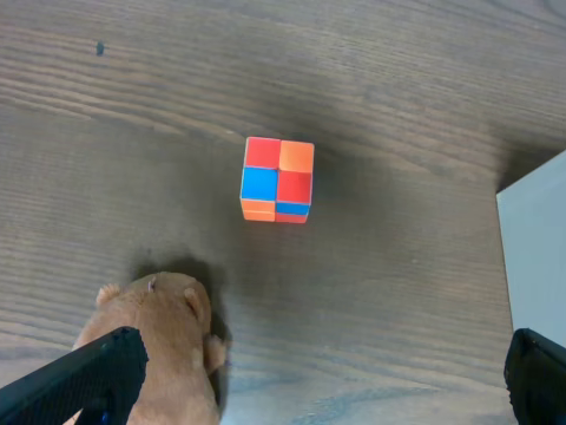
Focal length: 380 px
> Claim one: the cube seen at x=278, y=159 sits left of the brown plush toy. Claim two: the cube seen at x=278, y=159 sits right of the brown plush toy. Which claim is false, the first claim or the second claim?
the first claim
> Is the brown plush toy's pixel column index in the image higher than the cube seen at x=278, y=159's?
no
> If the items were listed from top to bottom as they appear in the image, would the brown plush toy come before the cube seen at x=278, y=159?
no
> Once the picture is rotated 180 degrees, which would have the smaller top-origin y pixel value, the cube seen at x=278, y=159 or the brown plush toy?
the brown plush toy
